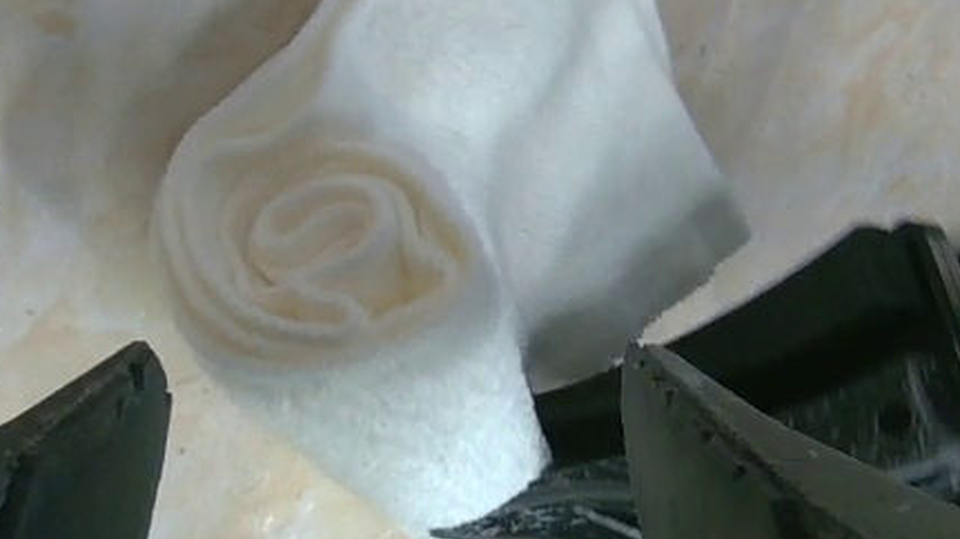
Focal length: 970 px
**Question:** Along the gripper's pointing direction, how far is the fingertip plane from the towel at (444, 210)? A rough figure will do. Spell it out.
**Answer:** four centimetres

**Question:** How much do the fingers need to go left or right to get in line with the towel? A rough figure will do. Spell it out.
**Answer:** one centimetre right

